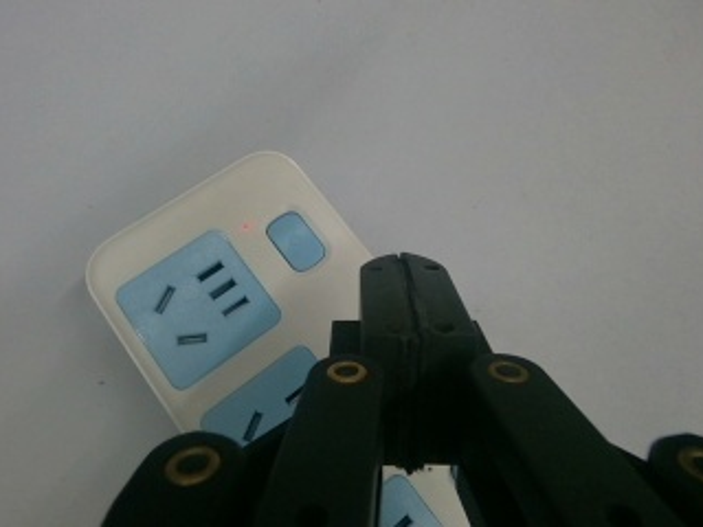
distance from camera to the spot at (521, 332) (centimetres):
17
distance camera to the spot at (236, 29) (centimetres):
20
closest to lens, the spot at (519, 36) or the spot at (319, 466):
spot at (319, 466)
estimated depth of the spot at (194, 290) (centimetres):
13
